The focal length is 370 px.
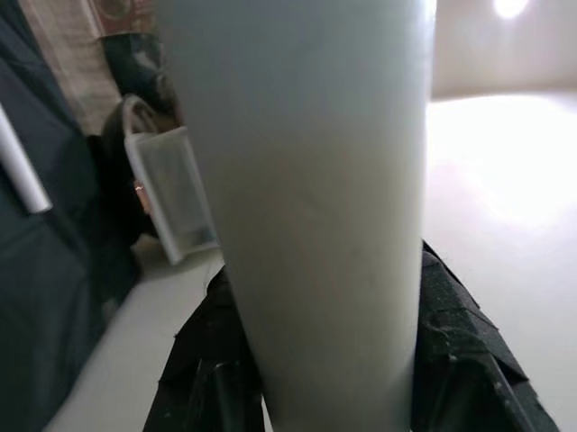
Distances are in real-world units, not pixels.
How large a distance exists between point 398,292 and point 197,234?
2.352 ft

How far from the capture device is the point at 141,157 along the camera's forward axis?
715 mm

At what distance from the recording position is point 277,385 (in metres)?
0.06

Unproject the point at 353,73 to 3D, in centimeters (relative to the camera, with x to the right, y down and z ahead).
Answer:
(1.0, -2.1, 5.5)

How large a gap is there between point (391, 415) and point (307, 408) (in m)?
0.01

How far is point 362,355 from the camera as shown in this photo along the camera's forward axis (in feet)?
0.19

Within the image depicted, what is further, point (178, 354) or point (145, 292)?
point (145, 292)

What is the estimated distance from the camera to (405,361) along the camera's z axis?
0.06m

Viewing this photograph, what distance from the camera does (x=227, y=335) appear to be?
0.06 meters

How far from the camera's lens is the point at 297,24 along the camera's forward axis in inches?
1.95

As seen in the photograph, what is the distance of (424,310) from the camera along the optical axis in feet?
0.20

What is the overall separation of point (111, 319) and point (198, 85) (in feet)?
2.10

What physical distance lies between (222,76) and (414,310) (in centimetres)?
4.7

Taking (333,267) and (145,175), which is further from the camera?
(145,175)

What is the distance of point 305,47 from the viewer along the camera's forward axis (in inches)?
2.03

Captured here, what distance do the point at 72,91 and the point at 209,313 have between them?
42.26 inches

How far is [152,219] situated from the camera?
721 mm

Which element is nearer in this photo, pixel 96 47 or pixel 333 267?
pixel 333 267

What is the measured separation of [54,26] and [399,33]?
3.652 feet

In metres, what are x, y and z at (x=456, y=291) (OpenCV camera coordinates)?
(0.029, 0.014, 0.063)

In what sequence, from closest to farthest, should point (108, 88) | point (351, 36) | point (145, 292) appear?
point (351, 36), point (145, 292), point (108, 88)

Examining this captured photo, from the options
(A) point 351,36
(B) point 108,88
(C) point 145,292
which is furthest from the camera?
(B) point 108,88

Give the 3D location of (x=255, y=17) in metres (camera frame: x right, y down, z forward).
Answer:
(-0.005, -0.026, 0.049)
